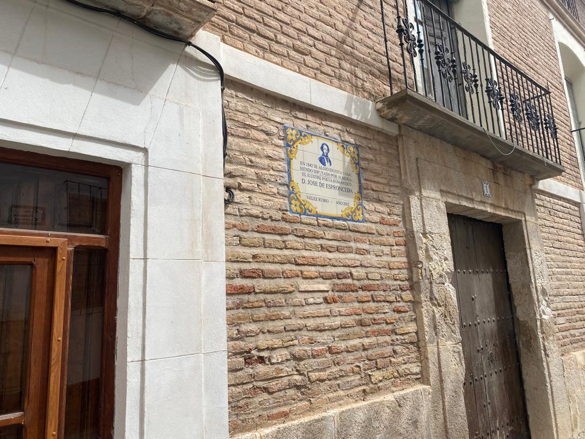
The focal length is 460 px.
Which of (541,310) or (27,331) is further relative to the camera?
(541,310)

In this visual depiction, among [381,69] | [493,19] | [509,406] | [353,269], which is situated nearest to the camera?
[353,269]

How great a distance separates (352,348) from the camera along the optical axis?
3.16m

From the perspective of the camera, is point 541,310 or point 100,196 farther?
point 541,310

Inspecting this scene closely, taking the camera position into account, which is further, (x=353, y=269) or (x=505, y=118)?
(x=505, y=118)

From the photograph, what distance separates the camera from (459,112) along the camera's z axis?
5.38 m

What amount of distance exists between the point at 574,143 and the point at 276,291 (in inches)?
256

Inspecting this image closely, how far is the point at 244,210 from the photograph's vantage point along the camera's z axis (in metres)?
2.78

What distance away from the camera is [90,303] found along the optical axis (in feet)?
7.16

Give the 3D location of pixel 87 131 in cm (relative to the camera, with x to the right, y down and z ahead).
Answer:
(-95, -41, 212)

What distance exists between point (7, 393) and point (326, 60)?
294cm

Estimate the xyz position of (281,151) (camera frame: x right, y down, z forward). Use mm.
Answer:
(-74, -452, 3055)

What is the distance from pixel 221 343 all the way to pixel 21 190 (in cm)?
120

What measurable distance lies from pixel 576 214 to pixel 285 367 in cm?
576

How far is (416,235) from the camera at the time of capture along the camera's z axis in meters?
3.78

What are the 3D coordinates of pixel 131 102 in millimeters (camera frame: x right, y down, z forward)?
(-812, -592, 2307)

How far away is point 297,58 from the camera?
3.34 meters

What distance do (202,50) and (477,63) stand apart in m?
4.34

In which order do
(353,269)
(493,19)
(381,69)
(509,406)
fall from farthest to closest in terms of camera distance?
(493,19)
(509,406)
(381,69)
(353,269)

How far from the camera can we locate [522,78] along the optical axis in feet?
20.3

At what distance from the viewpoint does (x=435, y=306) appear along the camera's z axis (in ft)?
12.3

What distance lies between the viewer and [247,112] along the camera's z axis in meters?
2.94

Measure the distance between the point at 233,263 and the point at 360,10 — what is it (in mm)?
2655
